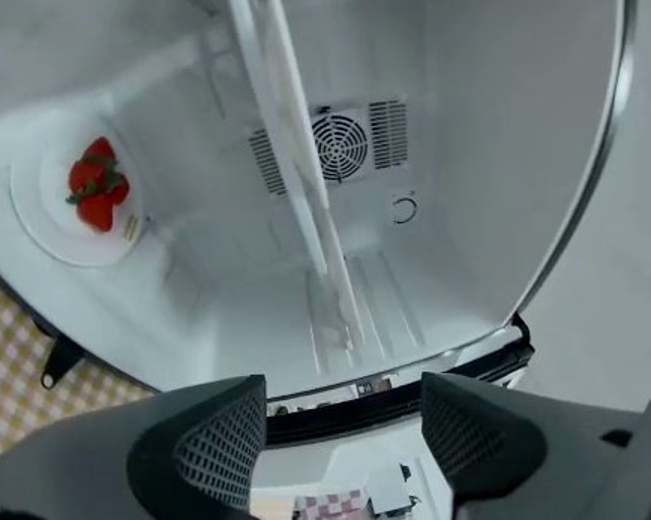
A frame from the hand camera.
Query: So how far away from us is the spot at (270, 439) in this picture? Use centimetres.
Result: 22.3 centimetres
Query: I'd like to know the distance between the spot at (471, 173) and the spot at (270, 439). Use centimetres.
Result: 38.3 centimetres
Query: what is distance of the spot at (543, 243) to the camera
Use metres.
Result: 0.148 metres
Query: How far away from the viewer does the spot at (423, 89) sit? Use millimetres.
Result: 225 millimetres
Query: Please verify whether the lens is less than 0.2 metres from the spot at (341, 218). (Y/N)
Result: N
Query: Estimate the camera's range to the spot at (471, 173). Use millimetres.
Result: 212 millimetres
